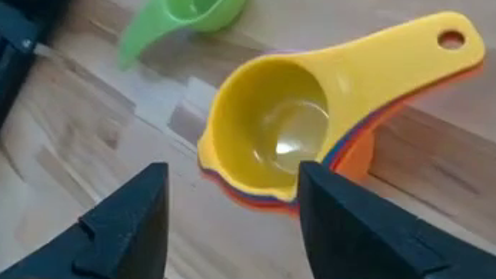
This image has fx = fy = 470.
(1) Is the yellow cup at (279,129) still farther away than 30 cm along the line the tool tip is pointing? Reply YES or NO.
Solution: NO
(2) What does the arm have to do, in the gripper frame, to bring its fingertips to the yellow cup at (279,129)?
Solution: Right by 4 cm, down by 5 cm, forward by 15 cm
